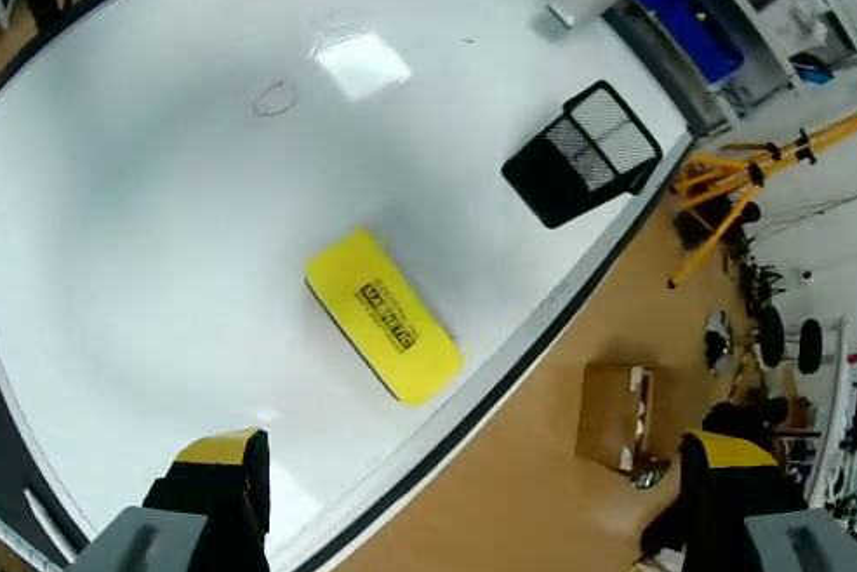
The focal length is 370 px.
**Teleop here, how wide is the yellow block eraser at (355, 280) so I can set the jaws?
A: 0.02 m B: 0.01 m C: 0.10 m D: 0.05 m**
D: 0.05 m

**Longest visible extent of the yellow block eraser at (355, 280)?
A: 0.11 m B: 0.17 m**
A: 0.11 m

